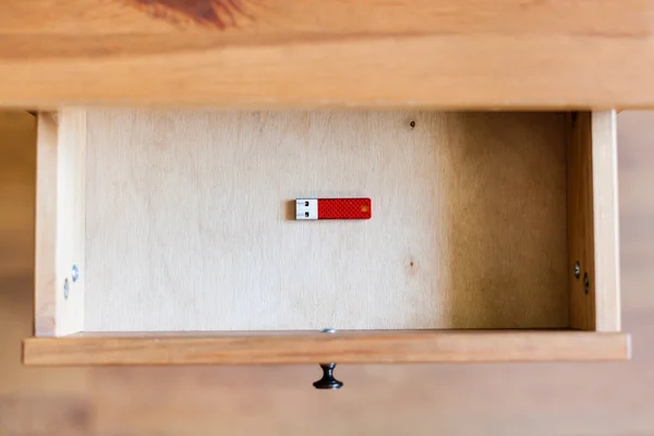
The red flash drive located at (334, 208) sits 80cm from the camera.
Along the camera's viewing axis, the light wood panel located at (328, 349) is 71cm out.
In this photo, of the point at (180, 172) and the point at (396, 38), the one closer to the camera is the point at (396, 38).
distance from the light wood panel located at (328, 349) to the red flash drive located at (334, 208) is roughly 12cm
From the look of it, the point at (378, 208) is 80cm from the camera.
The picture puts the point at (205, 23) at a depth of 69cm.
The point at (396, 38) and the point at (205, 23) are 9cm apart.
